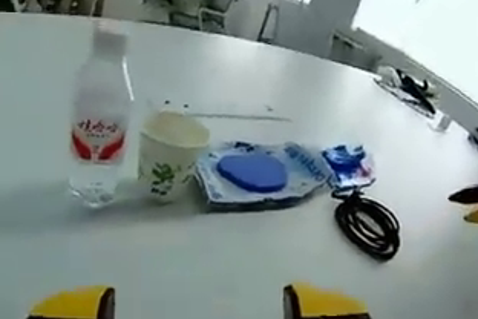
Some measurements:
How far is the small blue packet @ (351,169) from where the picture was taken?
52.0 centimetres
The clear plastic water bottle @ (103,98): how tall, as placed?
16.5 centimetres
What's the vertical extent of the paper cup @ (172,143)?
8.2 centimetres
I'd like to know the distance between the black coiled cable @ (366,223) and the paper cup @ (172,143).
31.3 centimetres
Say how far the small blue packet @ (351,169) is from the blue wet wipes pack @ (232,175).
25.0 centimetres
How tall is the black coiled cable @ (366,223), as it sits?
1.5 centimetres
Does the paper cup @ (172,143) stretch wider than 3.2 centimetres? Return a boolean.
True
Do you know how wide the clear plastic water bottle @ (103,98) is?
4.8 centimetres
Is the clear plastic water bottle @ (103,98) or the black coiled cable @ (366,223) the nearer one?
The clear plastic water bottle
